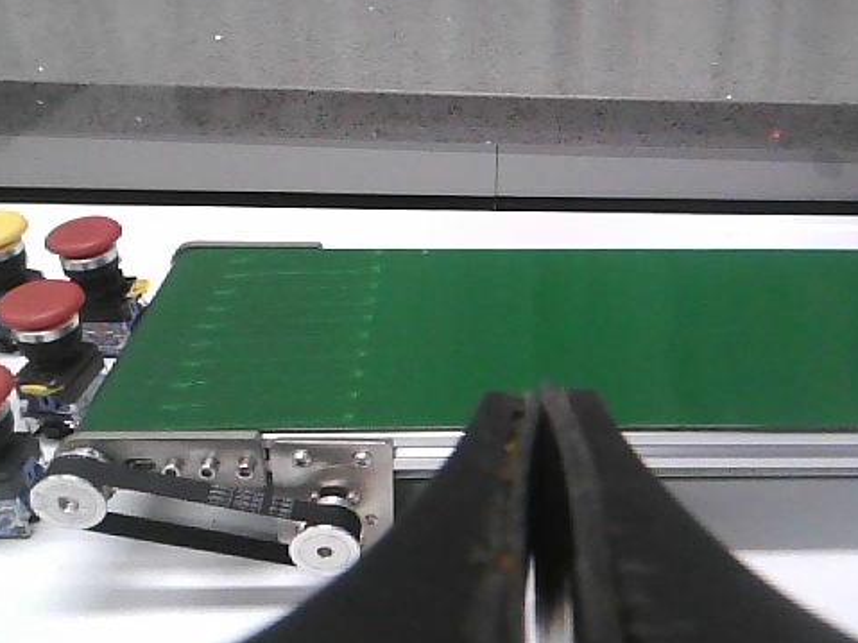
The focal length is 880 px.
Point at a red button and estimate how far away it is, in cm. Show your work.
Pixel: (83, 237)
Opposite edges: (47, 238), (119, 238)
Size in the image = 119 - 47 = 72 px
Real size ≈ 3.7 cm
Depth = focal length · real size / size in the image = 880 · 3.7 / 72 = 45.2 cm
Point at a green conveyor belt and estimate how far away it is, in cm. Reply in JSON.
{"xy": [255, 335], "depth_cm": 41.3}
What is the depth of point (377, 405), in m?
0.372
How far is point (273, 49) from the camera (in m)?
0.694
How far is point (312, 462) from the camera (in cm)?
36.1
